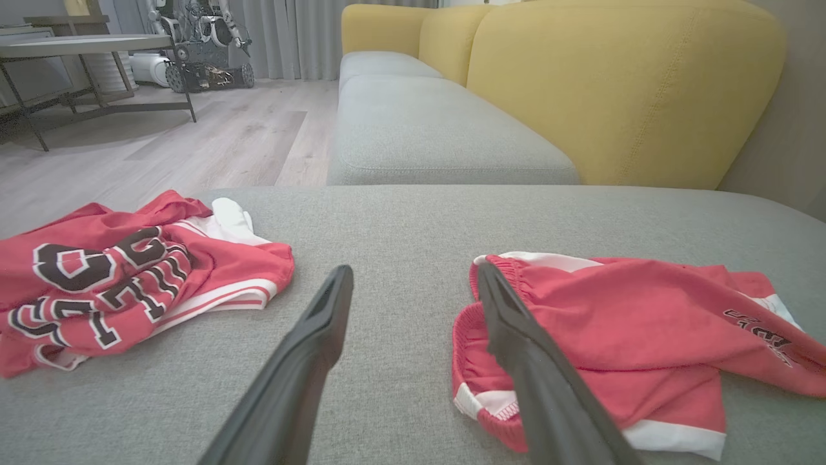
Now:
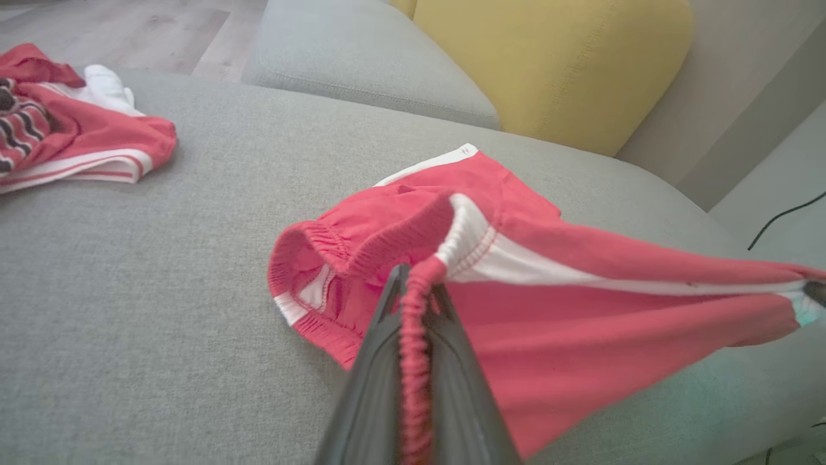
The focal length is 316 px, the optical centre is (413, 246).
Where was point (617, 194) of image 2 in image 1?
[747, 241]
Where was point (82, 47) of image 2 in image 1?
[195, 162]
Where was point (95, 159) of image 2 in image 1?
[230, 291]
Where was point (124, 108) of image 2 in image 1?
[249, 237]
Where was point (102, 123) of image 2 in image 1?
[234, 257]
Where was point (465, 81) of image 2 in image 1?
[532, 138]
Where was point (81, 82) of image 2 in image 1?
[209, 213]
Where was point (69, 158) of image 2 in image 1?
[207, 292]
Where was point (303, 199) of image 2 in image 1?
[411, 305]
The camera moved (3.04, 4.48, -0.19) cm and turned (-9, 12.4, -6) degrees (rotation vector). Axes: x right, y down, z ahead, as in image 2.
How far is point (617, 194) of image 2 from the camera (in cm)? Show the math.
Match in image 1: (747, 241)
Lens distortion: too large to triangulate
Estimated depth: about 46.5 cm
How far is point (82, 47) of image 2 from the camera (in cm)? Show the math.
Match in image 1: (195, 162)
Lens distortion: too large to triangulate
Estimated depth: about 109.0 cm
